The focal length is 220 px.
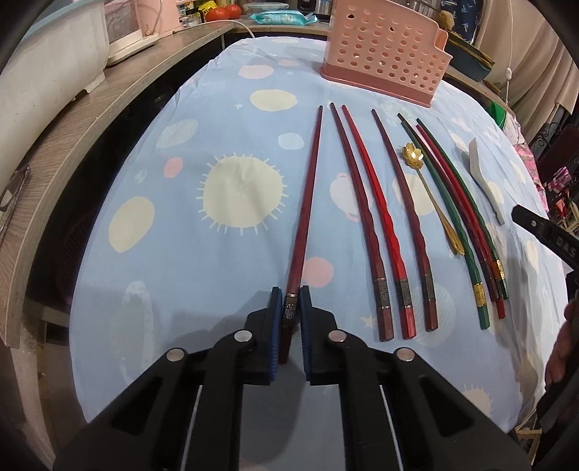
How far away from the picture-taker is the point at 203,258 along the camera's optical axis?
131mm

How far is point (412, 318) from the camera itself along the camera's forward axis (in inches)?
4.71

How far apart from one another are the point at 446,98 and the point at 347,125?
0.332 meters

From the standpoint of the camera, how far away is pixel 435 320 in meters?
0.119

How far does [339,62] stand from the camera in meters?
0.229

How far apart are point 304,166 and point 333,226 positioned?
5.6 centimetres

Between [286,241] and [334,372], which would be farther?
[286,241]

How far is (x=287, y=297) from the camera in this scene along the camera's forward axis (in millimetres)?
123

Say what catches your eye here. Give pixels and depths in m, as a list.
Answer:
- dark red chopstick (305,202): 0.155 m
- pink holder (384,54): 0.203 m
- gold flower spoon (431,196): 0.171 m

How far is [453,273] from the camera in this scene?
13.8 cm

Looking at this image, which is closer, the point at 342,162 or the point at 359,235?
the point at 359,235

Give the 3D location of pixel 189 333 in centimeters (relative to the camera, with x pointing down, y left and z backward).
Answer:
(5.7, 5.8, -11.0)

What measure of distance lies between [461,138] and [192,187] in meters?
0.350

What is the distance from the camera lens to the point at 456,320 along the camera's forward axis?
121 millimetres

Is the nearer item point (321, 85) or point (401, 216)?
point (401, 216)

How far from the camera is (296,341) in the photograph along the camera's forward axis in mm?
113

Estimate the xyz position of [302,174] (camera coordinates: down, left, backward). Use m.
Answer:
(-0.047, -0.009, -0.166)
